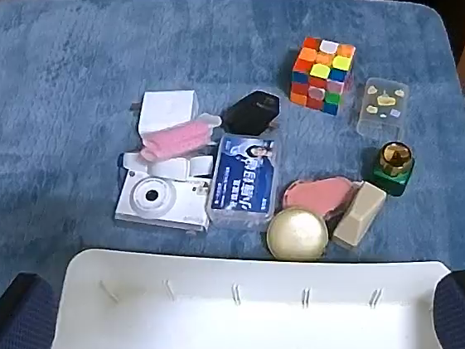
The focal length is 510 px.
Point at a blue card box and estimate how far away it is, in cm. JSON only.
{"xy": [244, 181], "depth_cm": 46.5}
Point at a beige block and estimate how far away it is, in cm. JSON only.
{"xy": [359, 212], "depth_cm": 43.2}
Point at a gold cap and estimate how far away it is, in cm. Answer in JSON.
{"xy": [396, 165], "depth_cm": 46.3}
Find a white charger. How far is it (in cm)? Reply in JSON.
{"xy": [168, 109], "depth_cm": 52.3}
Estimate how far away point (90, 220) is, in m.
0.485
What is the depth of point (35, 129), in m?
0.553
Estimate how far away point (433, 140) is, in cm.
51.5
